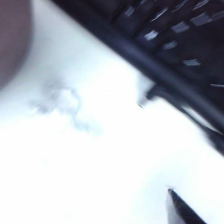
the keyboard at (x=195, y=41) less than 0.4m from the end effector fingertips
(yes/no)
Yes
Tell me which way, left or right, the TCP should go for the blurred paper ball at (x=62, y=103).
Left
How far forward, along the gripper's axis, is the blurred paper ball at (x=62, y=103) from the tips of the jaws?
Approx. 0.105m
